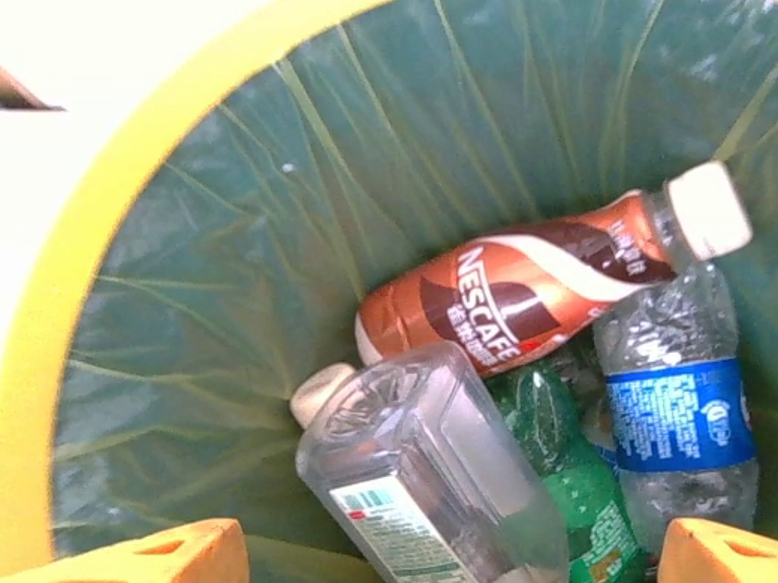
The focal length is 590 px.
[request] Which way do you tap the brown bottle seen at x=528, y=293, left or right in this view, to close the gap between it and the blue-labelled bottle seen at x=678, y=413?
[reply] Right.
[request] Sorting the brown bottle seen at x=528, y=293 and the green bottle seen at x=588, y=534 by pixel row counted from the top, largest first, which ends up first in the list: the brown bottle seen at x=528, y=293 or the green bottle seen at x=588, y=534?
[reply] The green bottle.
[request] Suppose the blue-labelled bottle seen at x=678, y=413 is rotated so it points at the brown bottle seen at x=528, y=293. Does it then point left or right in the camera's view?
[reply] Left.
